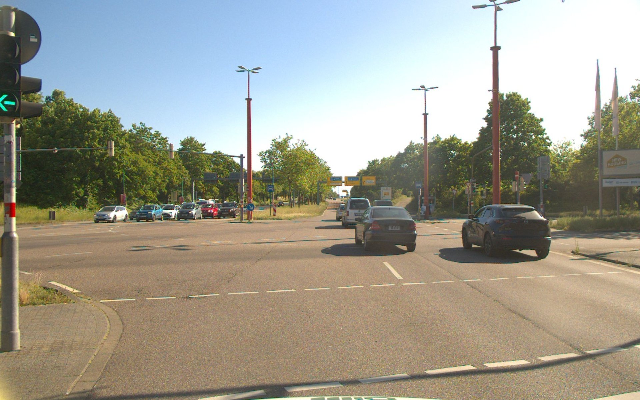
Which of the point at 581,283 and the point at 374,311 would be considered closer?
the point at 374,311

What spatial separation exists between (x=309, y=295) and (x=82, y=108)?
62.9 metres

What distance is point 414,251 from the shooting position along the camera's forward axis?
17.5 meters

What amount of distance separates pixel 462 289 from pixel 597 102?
29.0 meters

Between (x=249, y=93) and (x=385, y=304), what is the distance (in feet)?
134

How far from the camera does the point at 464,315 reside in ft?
25.3

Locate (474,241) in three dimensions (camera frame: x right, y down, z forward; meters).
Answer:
(5.04, 1.46, 18.21)

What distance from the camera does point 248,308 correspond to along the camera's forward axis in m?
8.28

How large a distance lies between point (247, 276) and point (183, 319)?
13.6ft

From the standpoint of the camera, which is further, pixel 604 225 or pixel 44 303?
pixel 604 225

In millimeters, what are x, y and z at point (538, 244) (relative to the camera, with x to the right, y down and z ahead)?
(6026, 1277, 15243)

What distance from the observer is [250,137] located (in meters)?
47.1

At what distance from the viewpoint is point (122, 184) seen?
7228cm

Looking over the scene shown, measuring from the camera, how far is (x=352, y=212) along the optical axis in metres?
33.7

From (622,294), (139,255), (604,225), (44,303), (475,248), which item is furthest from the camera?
(604,225)

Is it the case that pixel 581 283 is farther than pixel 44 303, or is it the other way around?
pixel 581 283

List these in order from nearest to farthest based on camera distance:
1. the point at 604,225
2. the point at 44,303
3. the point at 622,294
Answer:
1. the point at 44,303
2. the point at 622,294
3. the point at 604,225

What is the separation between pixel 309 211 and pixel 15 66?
55173 mm

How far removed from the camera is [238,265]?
13437 millimetres

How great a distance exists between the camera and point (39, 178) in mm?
60301

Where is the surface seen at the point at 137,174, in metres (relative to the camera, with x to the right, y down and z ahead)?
(-26.03, -2.89, 74.45)

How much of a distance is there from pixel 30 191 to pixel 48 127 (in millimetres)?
10285

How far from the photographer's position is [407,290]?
386 inches
